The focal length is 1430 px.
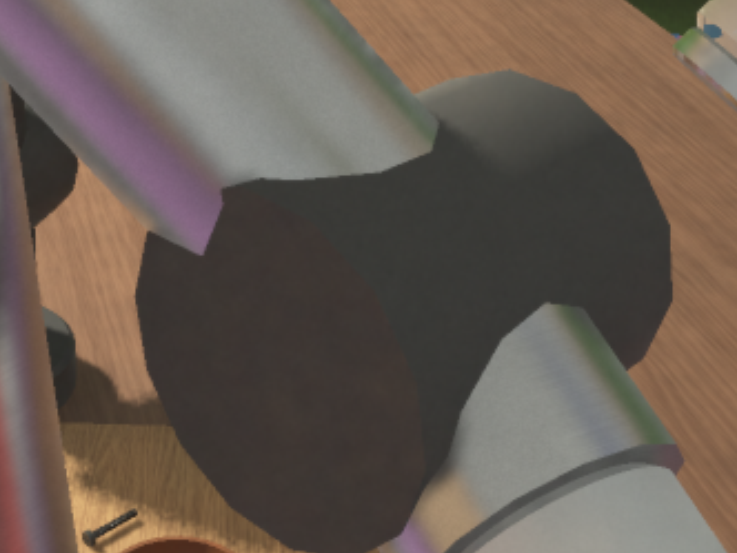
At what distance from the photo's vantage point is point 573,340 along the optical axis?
336 millimetres

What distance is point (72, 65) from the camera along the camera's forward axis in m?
0.32

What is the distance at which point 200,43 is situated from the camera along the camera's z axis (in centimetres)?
31.8

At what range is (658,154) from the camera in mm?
1321

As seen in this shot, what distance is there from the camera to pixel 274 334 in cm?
33.4

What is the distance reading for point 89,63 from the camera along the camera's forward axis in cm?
31.8
